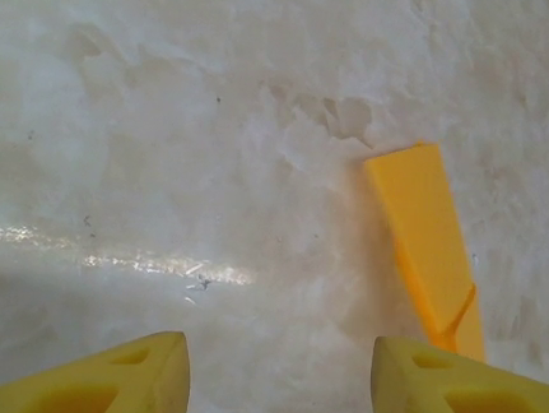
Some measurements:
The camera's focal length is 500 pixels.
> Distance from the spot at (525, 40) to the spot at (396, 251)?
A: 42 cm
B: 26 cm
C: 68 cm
B
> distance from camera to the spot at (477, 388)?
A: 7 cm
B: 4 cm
A
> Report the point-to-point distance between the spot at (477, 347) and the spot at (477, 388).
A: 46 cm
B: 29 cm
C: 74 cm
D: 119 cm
B
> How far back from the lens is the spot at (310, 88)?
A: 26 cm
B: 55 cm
A
